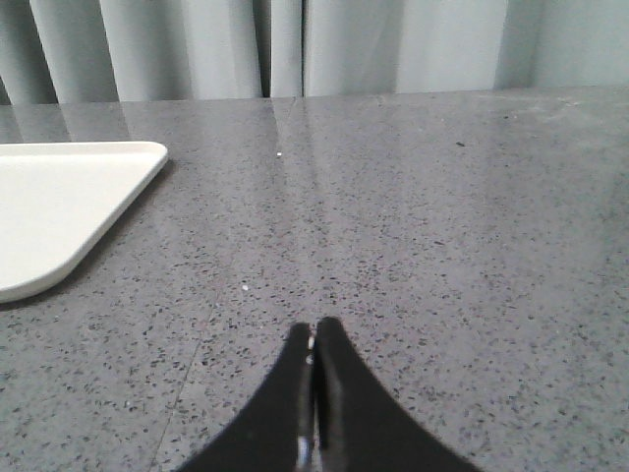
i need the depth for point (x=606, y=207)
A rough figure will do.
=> 32cm
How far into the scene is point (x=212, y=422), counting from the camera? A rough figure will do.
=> 18cm
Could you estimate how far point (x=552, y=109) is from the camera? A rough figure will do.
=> 51cm
